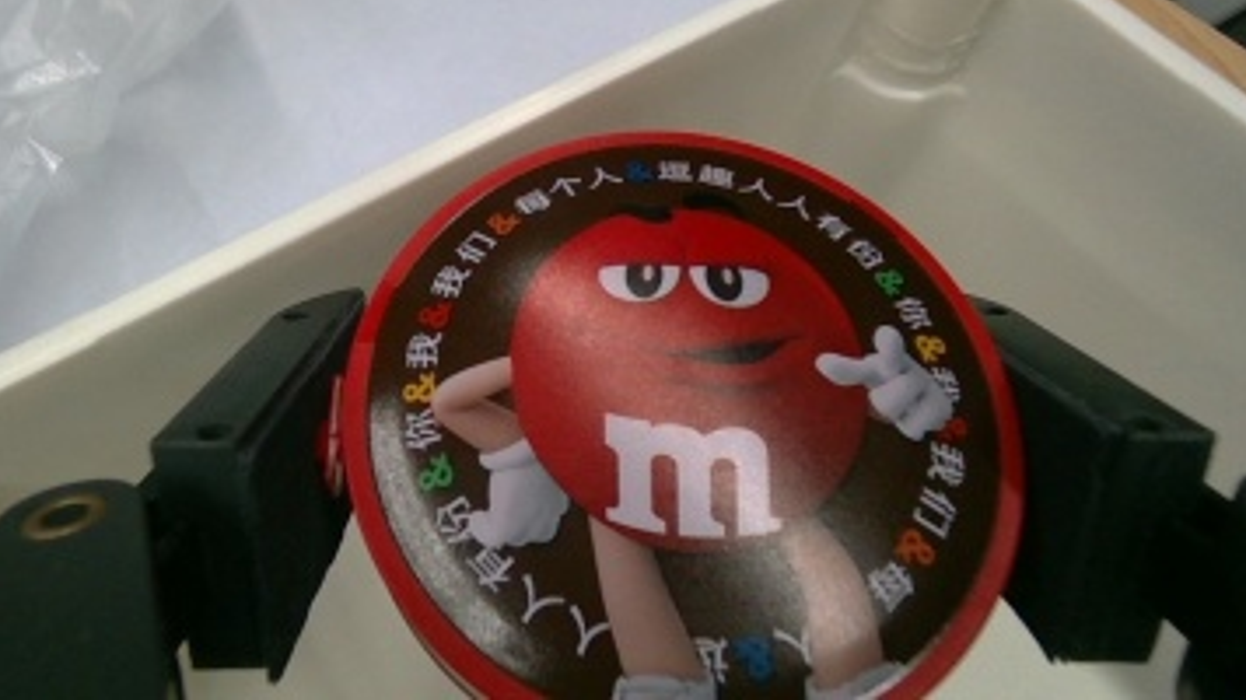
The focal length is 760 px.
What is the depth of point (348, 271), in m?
0.11
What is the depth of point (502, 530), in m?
0.06
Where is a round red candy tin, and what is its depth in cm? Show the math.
Position in the image: (684, 446)
Opposite edges: (344, 414), (1013, 414)
Apparent size = 1013 - 344 = 669 px
Real size ~ 5.5 cm
Distance = focal length * real size / apparent size = 760 * 5.5 / 669 = 6.2 cm
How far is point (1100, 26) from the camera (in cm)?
11.7
